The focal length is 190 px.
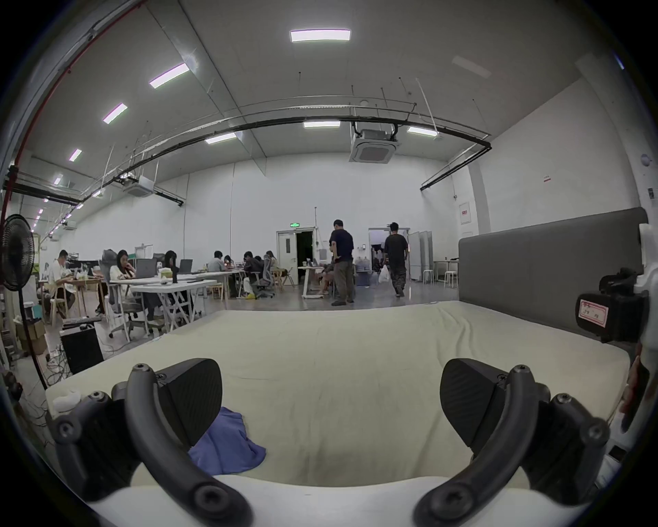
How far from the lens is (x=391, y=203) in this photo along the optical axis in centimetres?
735.0

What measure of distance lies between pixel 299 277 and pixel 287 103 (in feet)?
19.234

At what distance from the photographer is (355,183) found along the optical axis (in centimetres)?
731.1

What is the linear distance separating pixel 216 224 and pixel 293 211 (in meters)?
3.364

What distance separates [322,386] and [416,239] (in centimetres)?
700.6

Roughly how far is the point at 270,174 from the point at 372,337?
7949 millimetres

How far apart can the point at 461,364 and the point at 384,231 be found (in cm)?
771.7

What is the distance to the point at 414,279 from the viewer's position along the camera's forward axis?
6.964m

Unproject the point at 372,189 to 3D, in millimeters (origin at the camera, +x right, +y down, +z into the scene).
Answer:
(1719, -2989, 7330)

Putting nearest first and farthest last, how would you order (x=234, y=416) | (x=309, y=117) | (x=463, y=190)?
1. (x=234, y=416)
2. (x=309, y=117)
3. (x=463, y=190)

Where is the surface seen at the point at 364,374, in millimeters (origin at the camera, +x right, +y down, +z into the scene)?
(110, 351, 551)

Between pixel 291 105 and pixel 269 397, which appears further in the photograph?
pixel 291 105

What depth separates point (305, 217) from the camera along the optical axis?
7272mm

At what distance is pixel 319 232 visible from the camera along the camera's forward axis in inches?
286.86

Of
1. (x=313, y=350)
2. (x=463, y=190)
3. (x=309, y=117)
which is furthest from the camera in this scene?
(x=463, y=190)

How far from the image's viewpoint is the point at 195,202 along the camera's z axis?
7.099m

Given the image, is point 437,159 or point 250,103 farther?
point 437,159

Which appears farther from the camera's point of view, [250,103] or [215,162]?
[215,162]

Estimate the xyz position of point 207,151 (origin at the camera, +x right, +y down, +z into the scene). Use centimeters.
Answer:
(-474.7, -441.0, 584.0)

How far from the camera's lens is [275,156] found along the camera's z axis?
720.0cm

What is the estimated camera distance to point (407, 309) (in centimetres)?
130.7

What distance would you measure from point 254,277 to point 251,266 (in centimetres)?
29.6

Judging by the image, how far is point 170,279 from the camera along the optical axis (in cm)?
112.2
